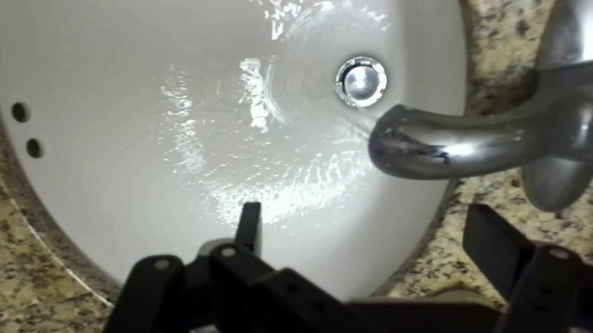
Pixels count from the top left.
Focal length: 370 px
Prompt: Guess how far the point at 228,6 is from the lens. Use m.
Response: About 0.356 m.

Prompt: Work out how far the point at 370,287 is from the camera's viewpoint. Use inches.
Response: About 13.4 in.

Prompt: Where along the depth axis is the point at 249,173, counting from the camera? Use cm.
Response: About 41.2 cm.

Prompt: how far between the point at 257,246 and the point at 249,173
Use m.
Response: About 0.283 m.

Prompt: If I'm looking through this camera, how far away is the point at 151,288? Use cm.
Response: About 9.7 cm.

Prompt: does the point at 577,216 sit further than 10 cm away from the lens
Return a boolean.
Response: True

